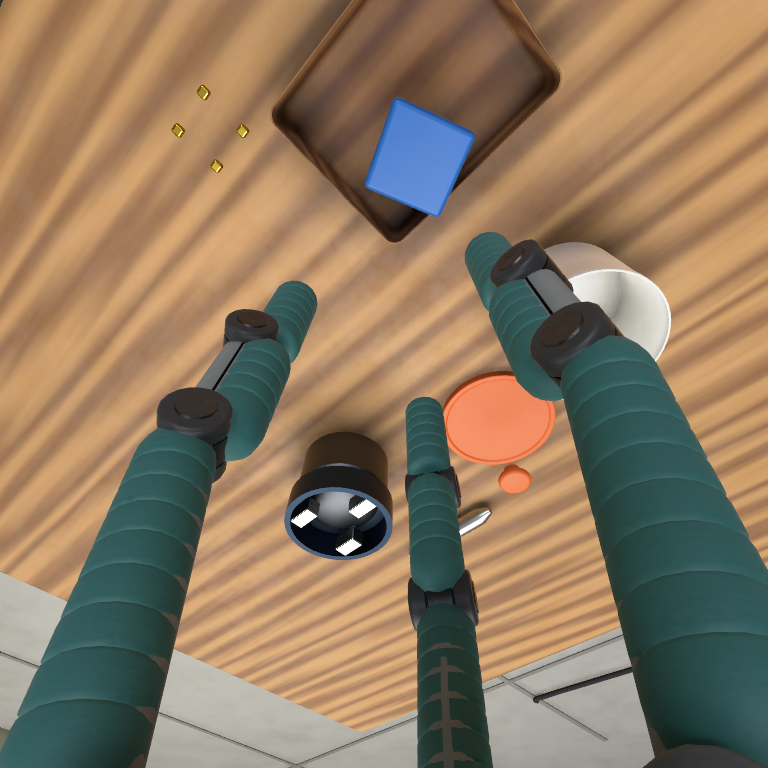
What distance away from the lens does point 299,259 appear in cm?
42.5

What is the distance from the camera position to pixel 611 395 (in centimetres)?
6.9

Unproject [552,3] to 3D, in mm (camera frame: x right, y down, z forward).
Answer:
(116, -263, 322)

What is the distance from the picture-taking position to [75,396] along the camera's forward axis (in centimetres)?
51.6

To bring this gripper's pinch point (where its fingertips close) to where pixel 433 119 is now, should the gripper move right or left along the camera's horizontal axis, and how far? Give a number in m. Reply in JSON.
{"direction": "right", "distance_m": 0.026}

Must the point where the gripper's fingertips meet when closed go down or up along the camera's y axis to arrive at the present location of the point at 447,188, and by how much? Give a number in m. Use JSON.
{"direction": "up", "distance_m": 0.124}

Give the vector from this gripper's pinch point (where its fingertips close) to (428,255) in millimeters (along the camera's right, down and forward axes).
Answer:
(34, -101, 254)

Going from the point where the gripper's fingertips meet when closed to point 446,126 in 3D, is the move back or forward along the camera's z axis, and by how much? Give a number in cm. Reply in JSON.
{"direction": "forward", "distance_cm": 14.3}

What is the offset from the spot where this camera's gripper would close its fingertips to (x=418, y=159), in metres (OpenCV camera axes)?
(0.017, -0.140, 0.154)

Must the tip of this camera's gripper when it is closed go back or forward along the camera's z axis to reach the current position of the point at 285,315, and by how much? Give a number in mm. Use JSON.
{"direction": "back", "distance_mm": 23}

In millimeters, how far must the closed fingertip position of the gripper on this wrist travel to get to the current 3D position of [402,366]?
319

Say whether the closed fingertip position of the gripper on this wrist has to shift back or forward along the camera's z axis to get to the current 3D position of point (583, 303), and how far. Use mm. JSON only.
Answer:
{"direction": "back", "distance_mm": 80}

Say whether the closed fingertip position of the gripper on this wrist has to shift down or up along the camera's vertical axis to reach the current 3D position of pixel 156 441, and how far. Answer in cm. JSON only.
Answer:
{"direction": "down", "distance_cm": 2.6}

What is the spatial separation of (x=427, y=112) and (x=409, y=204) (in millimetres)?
58

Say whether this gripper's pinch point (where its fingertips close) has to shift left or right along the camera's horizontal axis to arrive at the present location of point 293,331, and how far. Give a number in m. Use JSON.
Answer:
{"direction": "left", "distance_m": 0.034}

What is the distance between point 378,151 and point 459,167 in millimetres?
57

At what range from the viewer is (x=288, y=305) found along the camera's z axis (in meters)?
0.15

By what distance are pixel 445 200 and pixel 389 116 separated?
2.61 inches

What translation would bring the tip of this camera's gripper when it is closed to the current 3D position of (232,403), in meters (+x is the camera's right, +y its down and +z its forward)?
(-0.040, 0.019, -0.063)

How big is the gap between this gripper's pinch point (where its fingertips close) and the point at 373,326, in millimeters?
298
